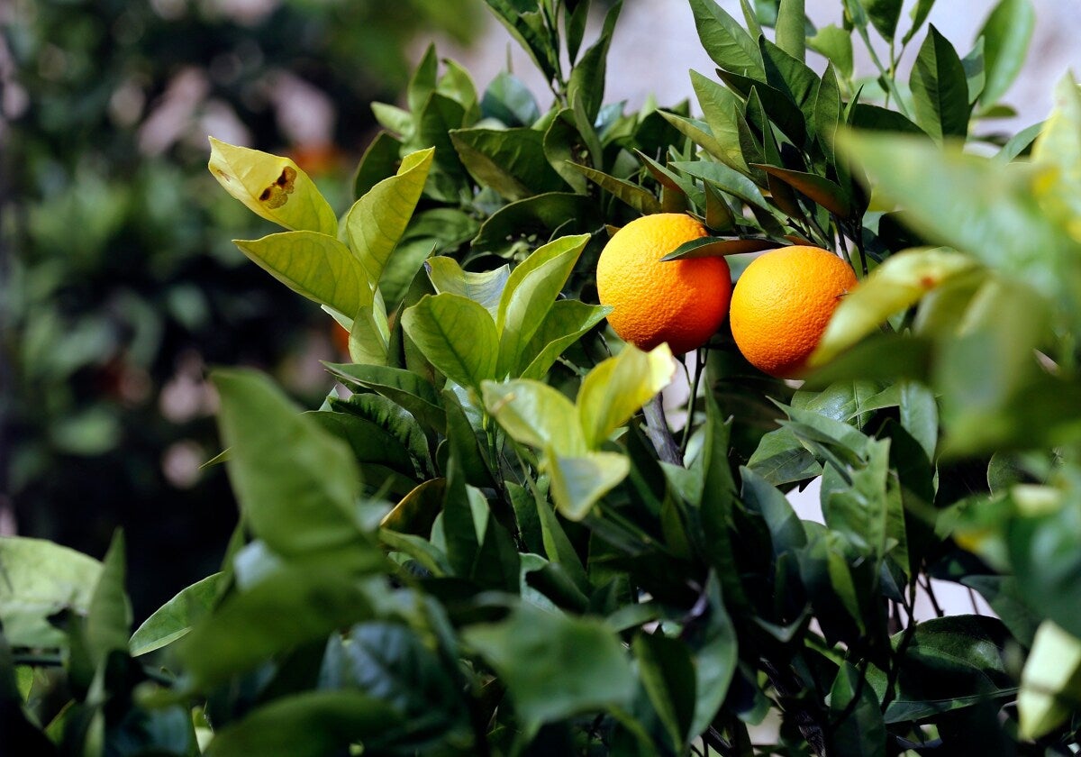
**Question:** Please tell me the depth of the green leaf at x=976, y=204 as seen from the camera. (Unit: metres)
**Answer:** Approximately 0.578 m.

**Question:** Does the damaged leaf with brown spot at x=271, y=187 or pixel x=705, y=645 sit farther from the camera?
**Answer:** I think the damaged leaf with brown spot at x=271, y=187.

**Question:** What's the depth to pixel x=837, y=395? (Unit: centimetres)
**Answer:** 84.9 cm or so.

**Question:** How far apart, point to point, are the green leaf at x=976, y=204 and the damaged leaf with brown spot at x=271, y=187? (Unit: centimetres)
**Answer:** Straight line: 39.8 cm.

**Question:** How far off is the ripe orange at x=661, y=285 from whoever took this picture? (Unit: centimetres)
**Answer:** Approximately 84.7 cm.

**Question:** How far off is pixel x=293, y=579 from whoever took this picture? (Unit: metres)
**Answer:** Looks like 0.597 m.

